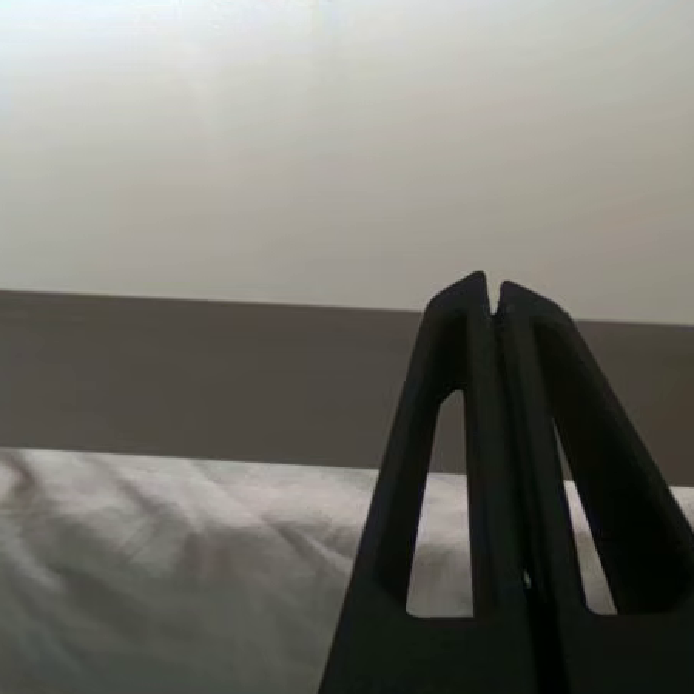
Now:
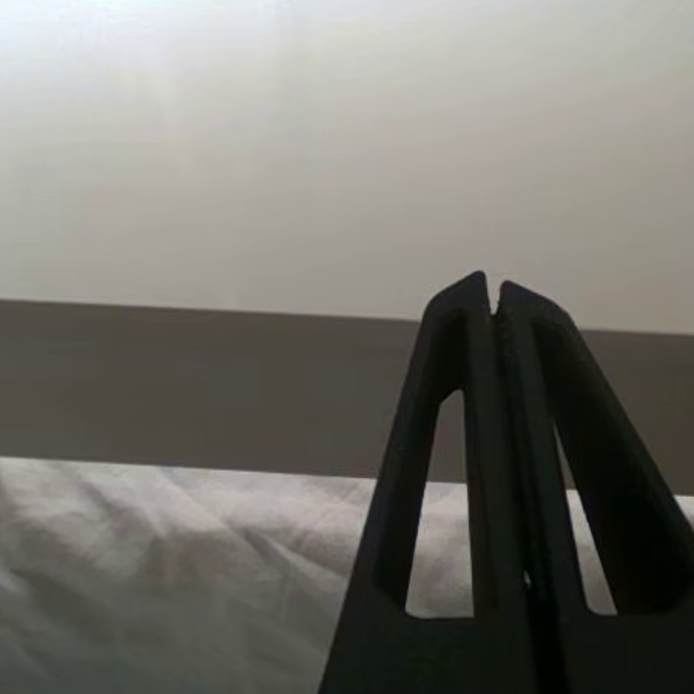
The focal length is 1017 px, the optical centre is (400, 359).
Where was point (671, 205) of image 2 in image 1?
out of view
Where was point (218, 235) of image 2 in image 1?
[277, 230]
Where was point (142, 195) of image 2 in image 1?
[199, 191]
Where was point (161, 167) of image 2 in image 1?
[216, 163]
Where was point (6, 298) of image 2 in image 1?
[72, 292]
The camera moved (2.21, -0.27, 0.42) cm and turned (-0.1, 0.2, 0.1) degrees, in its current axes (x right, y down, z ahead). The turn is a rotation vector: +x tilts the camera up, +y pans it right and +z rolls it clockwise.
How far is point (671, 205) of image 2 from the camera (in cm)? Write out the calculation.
Match in image 1: out of view, so can't triangulate
Estimated depth ≈ 43.6 cm
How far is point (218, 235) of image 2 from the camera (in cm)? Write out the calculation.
Match in image 1: (277, 230)
Lens distortion: small
Corrected for the turn = (277, 230) rotated by (0.1, -0.2, -0.1) degrees = (273, 228)
Disparity in x = 273 - 218 = 55 px
Pixels from centre = 273 - 400 = -127 px
Depth = (focal length · move right - pixels from centre · move ahead) / disparity = (1017 · 2.21 - (-127) · 0.42) / 55 = (2247.57 - (-53.34)) / 55 = 2300.91 / 55 = 41.8 cm
